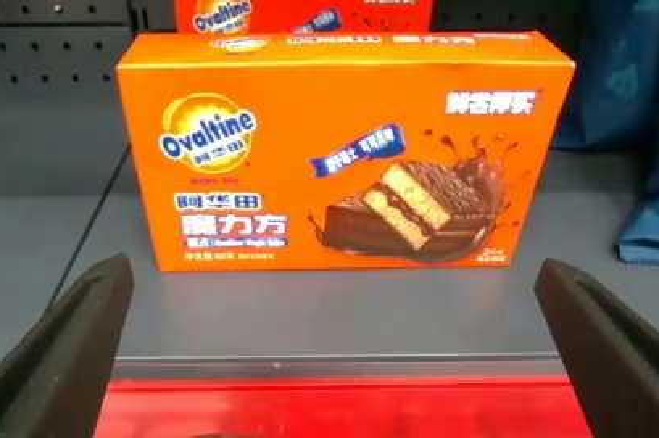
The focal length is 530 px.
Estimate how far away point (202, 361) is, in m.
0.230
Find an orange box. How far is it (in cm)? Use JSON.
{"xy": [340, 152], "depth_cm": 23.4}
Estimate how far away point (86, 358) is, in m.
0.094
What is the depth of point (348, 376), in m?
0.230
